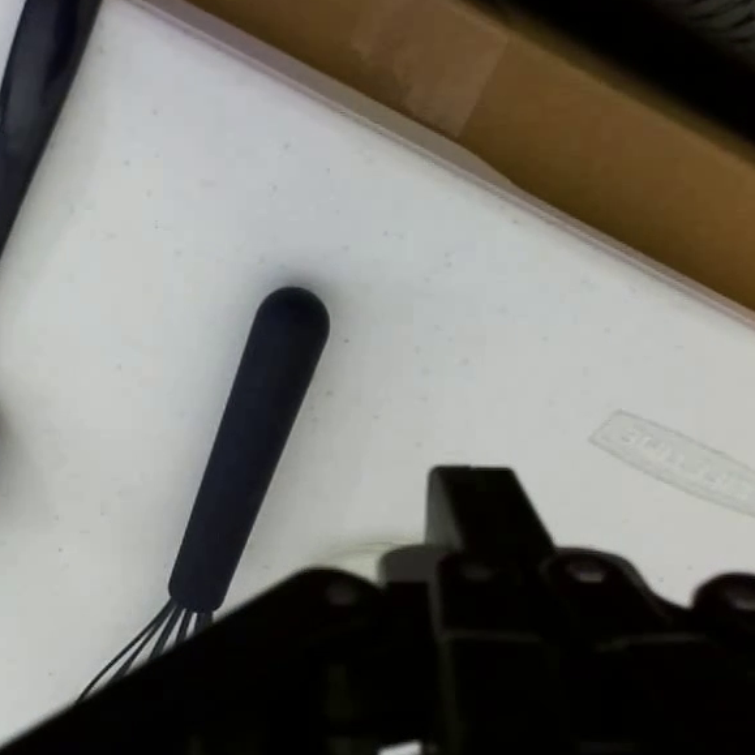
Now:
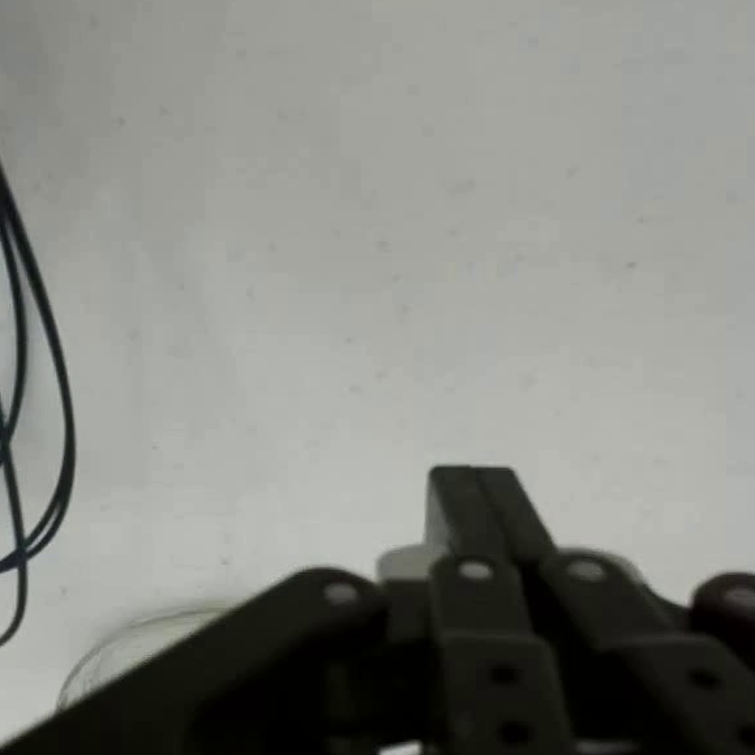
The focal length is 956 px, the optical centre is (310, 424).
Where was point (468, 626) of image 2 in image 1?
on the gripper
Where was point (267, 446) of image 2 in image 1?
out of view
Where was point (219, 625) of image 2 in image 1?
on the gripper
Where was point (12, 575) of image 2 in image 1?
out of view
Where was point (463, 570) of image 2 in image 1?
on the gripper
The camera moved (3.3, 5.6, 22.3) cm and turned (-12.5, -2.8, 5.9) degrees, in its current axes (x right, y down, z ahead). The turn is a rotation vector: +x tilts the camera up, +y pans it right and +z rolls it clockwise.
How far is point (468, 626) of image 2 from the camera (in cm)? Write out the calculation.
Match in image 1: it moves with the camera, so can't triangulate
Depth by eye ≈ 11.0 cm
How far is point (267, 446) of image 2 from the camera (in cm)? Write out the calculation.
Match in image 1: out of view, so can't triangulate
Depth by eye ≈ 23.1 cm
